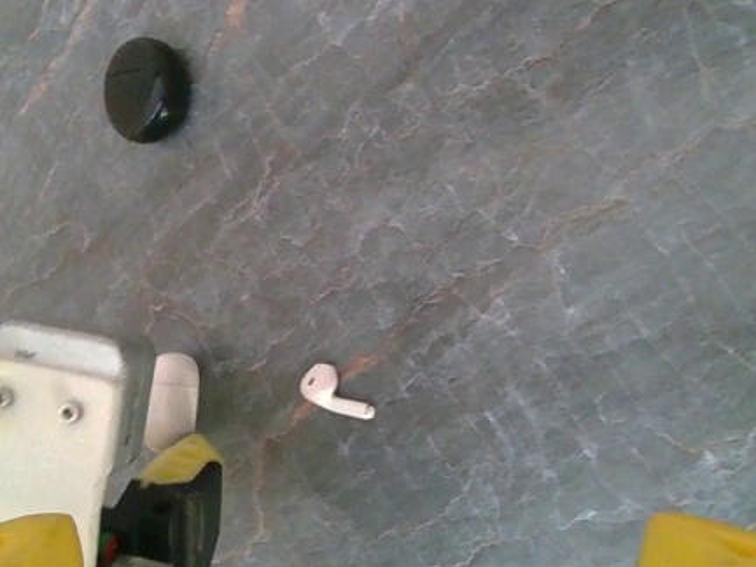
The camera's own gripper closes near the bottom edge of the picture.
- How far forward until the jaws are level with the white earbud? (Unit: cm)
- 16.5 cm
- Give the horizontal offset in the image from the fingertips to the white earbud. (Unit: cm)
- Left by 1.5 cm
